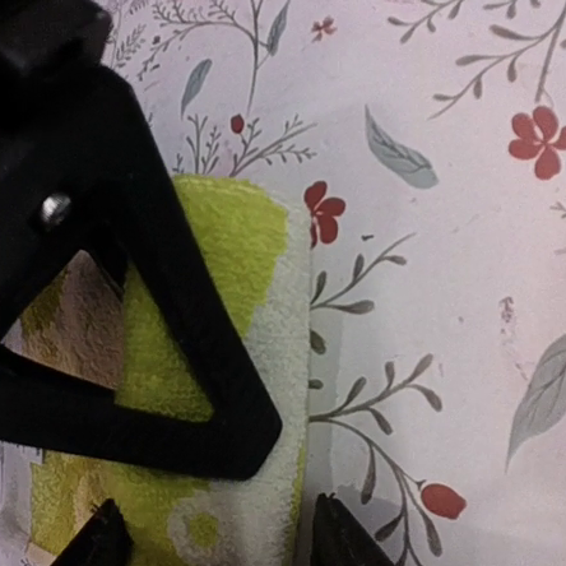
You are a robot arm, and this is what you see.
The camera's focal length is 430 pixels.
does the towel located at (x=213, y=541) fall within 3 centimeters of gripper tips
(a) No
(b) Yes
b
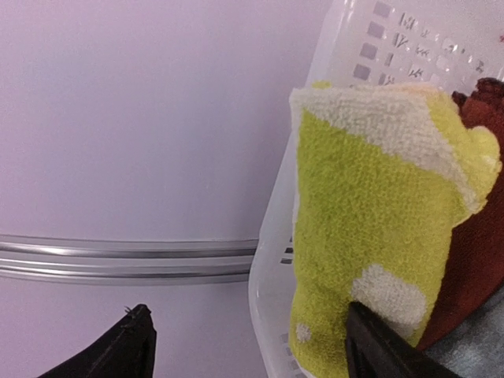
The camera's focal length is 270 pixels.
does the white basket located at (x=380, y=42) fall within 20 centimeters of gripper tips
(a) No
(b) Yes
b
